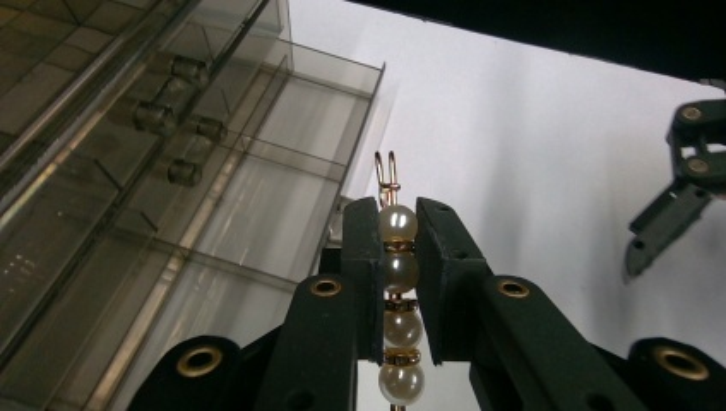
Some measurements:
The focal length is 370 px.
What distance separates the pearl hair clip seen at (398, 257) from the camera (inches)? 3.6 inches
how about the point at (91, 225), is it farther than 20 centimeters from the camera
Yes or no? no
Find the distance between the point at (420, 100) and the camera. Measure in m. 0.265 meters
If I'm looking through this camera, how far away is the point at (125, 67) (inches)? 4.6 inches
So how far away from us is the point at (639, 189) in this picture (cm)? 24.6 centimeters
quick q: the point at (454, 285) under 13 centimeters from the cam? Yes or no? yes
